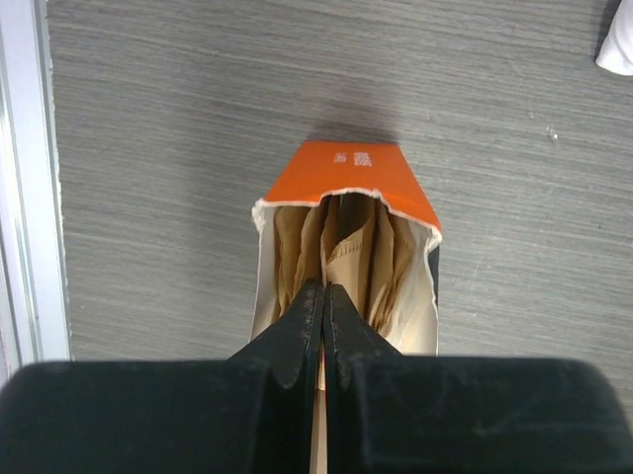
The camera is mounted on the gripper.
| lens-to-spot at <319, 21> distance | 21.8 cm |
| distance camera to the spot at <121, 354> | 31.1 cm |
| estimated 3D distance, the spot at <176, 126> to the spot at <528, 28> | 19.3 cm |
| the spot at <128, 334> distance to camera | 30.4 cm |
